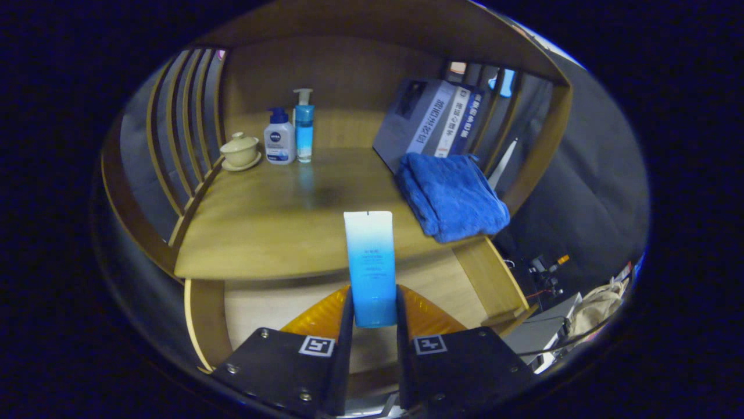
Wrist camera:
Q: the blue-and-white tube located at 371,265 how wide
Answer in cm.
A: The physical width of the blue-and-white tube located at 371,265 comes out to 3.2cm.
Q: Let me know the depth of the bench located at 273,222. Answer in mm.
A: The distance from the camera to the bench located at 273,222 is 240mm.
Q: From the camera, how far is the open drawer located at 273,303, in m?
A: The distance between the lens and the open drawer located at 273,303 is 0.259m.
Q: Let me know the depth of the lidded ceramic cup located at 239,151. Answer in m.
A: Relative to the camera, the lidded ceramic cup located at 239,151 sits at a depth of 0.273m.
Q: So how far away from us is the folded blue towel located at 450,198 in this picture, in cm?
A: The camera is separated from the folded blue towel located at 450,198 by 26.1cm.
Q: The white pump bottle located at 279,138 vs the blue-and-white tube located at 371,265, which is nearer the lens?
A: Of the white pump bottle located at 279,138 and the blue-and-white tube located at 371,265, the one in front from the camera's view is the blue-and-white tube.
